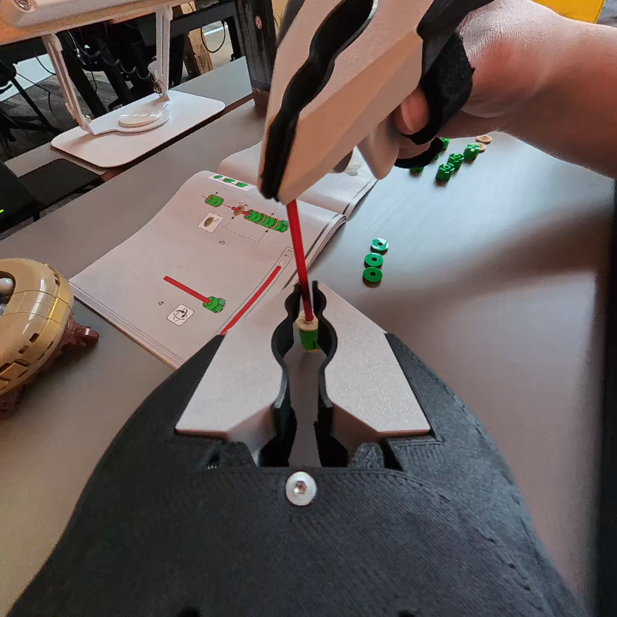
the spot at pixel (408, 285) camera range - 0.209 metres
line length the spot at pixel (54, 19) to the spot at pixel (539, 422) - 0.499 metres
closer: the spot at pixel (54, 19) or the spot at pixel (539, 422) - The spot at pixel (539, 422)
